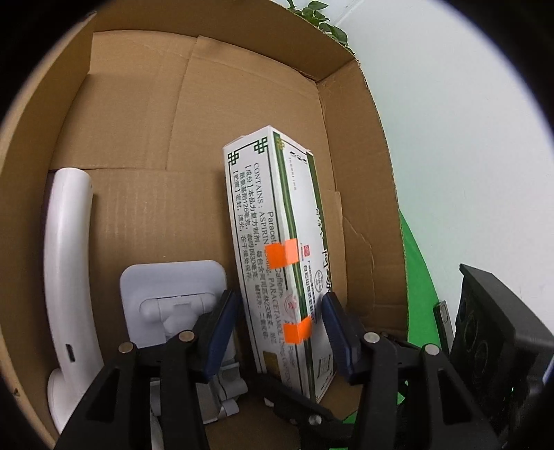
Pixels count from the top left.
Query: Between the spot at pixel (402, 167) and the spot at pixel (221, 138), which is nearer the lens?
Result: spot at pixel (221, 138)
Query: whats closer to the camera the spot at pixel (208, 98) or the spot at pixel (450, 279)
Result: spot at pixel (208, 98)
Query: Need depth of the spot at pixel (207, 372) from the camera. Answer in cm. Just the number.
Result: 6.7
Query: Could you check if the spot at pixel (431, 248) is closer to the camera than 100 centimetres? Write 1 for yes and 0 for no.
Result: 1
Query: Estimate the camera's range to the spot at pixel (247, 189). Answer in cm. Just the number.
Result: 11.9
Query: How far apart are the spot at pixel (207, 372) and the spot at pixel (450, 279) in real space, point to point (cm)? Just the number.
Result: 65.9
